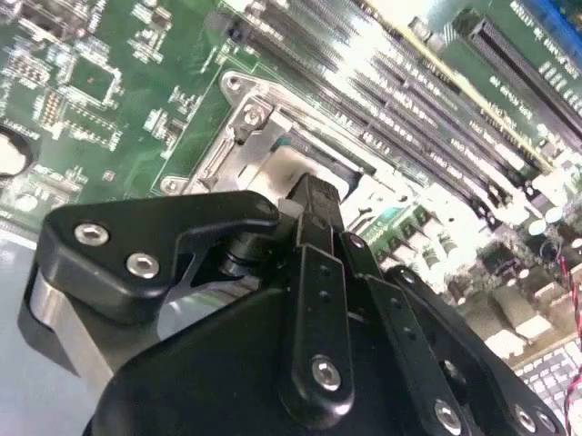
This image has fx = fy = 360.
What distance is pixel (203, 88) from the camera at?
Roughly 143 mm

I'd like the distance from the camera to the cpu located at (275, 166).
Roughly 158 mm

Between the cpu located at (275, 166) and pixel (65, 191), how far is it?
Roughly 101 mm

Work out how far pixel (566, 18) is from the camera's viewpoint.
Roughly 122 mm

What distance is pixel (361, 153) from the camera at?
Roughly 160 mm

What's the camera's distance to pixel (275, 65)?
Roughly 138 mm

